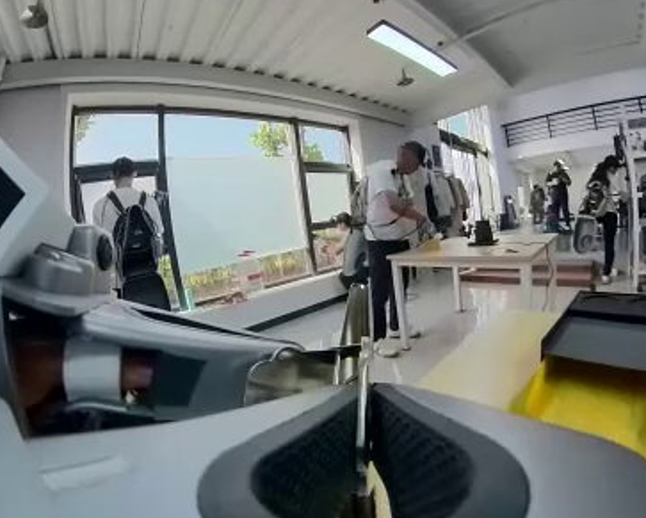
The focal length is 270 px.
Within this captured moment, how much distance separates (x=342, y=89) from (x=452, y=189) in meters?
6.718

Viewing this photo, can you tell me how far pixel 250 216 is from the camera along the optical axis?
322.27 inches

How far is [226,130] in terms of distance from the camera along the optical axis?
7655 millimetres

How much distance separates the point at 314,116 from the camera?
8954 millimetres

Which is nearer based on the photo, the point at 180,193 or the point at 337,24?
the point at 337,24

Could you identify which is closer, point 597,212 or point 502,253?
point 502,253

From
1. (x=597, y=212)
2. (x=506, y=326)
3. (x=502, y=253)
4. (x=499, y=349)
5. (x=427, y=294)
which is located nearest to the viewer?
(x=499, y=349)

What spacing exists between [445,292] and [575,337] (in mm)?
7784

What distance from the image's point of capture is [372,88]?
8.377 metres

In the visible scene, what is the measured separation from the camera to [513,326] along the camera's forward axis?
4.235 feet

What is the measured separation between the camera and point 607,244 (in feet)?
15.860

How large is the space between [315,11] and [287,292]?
7362 mm

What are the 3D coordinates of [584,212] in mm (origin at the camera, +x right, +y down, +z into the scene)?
(7081, -1278, 5224)

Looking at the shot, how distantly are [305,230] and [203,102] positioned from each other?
197.63 inches

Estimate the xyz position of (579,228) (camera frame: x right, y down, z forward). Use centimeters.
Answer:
(680.8, -80.8, 523.7)

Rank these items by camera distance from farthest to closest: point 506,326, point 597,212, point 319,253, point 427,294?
point 319,253
point 427,294
point 597,212
point 506,326

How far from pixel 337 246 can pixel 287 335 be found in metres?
4.093

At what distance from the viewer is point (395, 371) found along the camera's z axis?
4.384m

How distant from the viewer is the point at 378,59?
21.682 feet

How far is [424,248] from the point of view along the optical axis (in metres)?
4.601

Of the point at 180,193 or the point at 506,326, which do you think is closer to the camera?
the point at 506,326

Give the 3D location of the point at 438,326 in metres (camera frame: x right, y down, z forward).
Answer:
(2.602, 1.574, 5.676)

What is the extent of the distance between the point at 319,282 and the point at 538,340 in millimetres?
7988
